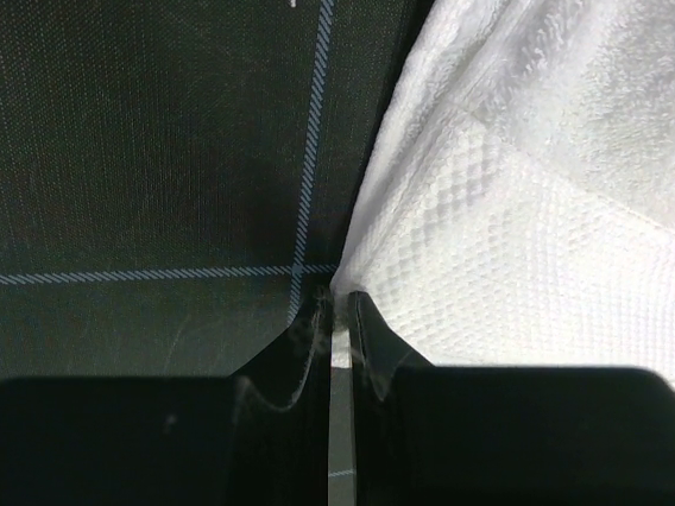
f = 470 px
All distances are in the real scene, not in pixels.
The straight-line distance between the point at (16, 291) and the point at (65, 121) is 5.1 cm.
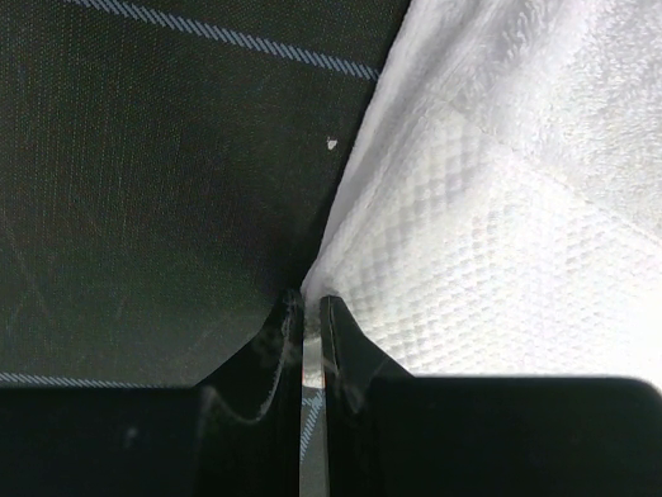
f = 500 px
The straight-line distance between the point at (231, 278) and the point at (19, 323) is 6.2 cm.
